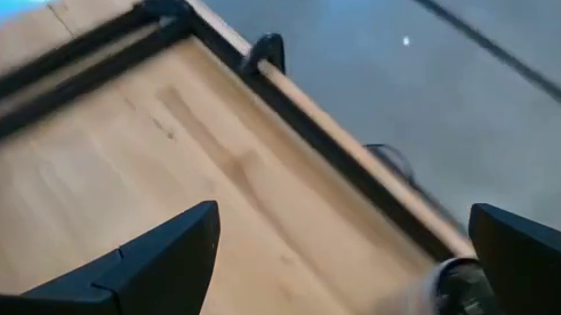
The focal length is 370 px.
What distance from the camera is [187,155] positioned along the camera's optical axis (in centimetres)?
43.5

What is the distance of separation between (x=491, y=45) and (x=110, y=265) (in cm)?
199.6

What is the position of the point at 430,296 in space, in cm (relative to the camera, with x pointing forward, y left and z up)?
(21.4, -9.0, -8.3)

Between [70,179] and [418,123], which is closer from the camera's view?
[70,179]

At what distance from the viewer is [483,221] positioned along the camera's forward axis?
0.310ft

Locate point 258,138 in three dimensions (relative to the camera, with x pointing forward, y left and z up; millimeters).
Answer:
(442, 24, 22)

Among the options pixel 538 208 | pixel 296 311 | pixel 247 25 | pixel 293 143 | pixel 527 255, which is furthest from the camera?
pixel 247 25

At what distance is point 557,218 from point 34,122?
1.58 metres

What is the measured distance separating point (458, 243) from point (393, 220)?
0.07 meters

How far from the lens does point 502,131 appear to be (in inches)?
57.28

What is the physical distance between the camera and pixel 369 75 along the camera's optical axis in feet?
5.25

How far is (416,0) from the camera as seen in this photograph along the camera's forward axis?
181.3 cm

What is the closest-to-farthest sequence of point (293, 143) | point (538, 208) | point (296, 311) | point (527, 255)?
1. point (527, 255)
2. point (296, 311)
3. point (293, 143)
4. point (538, 208)

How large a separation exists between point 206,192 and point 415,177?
1131 mm

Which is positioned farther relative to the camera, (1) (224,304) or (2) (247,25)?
(2) (247,25)

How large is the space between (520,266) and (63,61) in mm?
544

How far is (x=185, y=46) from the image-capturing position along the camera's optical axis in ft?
1.68

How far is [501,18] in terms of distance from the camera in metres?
1.75

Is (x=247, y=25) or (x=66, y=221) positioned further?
(x=247, y=25)

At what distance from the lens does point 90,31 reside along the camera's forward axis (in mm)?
506

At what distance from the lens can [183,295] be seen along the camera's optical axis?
0.09m

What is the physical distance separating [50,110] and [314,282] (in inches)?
14.46

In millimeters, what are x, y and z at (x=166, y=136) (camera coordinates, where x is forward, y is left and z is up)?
(448, 132, 25)
